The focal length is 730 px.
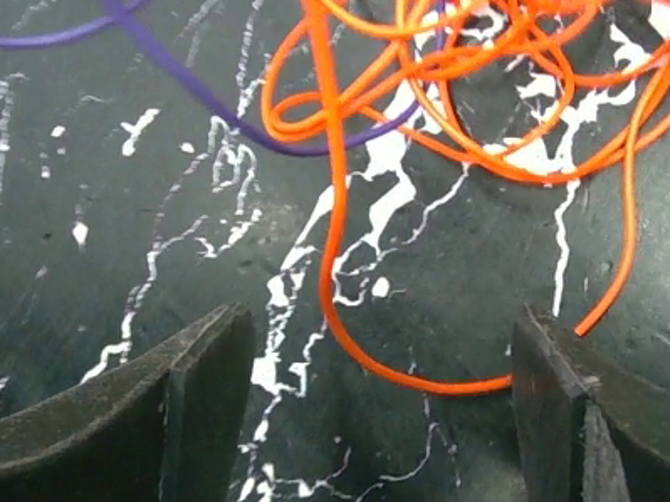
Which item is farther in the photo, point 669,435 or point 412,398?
point 412,398

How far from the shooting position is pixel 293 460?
0.588 feet

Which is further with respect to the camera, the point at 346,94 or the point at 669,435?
the point at 346,94

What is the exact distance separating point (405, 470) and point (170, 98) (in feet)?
0.40

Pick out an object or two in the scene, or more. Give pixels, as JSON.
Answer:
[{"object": "purple cable", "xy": [120, 19]}]

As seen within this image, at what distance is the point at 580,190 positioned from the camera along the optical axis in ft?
0.51

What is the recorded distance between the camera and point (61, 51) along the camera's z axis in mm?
237

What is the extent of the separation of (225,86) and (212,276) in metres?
0.05

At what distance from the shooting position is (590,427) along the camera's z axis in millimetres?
89

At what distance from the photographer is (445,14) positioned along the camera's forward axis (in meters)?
0.17

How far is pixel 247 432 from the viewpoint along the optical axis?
0.19 metres

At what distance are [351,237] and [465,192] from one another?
0.101 ft

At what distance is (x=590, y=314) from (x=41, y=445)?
111 millimetres

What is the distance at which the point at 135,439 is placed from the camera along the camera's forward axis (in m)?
0.09

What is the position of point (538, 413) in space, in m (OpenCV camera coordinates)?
(0.036, 0.028, 0.124)

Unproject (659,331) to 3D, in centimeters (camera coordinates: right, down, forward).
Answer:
(6.7, 1.7, 14.4)

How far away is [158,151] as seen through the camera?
21.3 centimetres

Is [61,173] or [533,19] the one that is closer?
[533,19]
